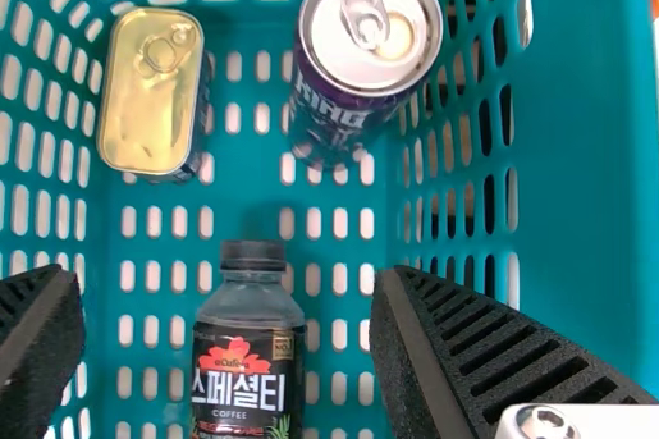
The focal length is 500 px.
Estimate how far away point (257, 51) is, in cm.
35.2
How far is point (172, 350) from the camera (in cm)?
34.2
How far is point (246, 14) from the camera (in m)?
0.341
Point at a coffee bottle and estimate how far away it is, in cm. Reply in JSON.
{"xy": [246, 429], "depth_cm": 26.7}
